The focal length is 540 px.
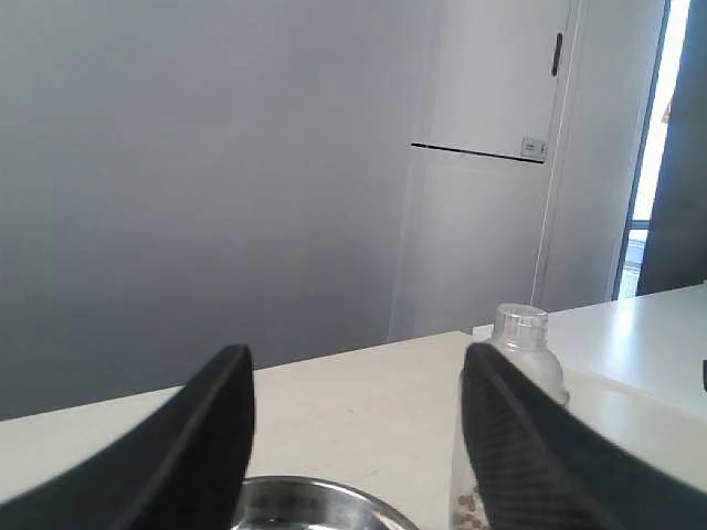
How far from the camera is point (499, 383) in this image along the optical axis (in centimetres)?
9.5

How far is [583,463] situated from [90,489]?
0.063 m

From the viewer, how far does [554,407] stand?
0.089 meters

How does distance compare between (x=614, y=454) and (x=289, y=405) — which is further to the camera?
(x=289, y=405)

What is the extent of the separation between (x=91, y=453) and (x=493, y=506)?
0.565 metres

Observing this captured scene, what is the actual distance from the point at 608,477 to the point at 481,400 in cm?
3.5

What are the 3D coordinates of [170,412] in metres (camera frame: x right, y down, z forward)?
(-0.029, 0.028, 0.088)

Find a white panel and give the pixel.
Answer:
(487, 221)

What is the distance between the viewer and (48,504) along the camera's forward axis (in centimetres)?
6.4

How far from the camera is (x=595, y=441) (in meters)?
0.079

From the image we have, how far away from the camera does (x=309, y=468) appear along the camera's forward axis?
55.9 centimetres

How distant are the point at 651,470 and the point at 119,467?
70 millimetres

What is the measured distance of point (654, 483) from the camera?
68mm

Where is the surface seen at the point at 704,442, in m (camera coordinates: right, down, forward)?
(0.448, 0.257, 0.697)

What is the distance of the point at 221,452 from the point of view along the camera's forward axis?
3.83 inches

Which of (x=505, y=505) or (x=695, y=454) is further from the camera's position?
(x=695, y=454)

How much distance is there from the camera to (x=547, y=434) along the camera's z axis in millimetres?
80

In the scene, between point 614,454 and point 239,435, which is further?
point 239,435

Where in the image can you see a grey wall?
(165,167)
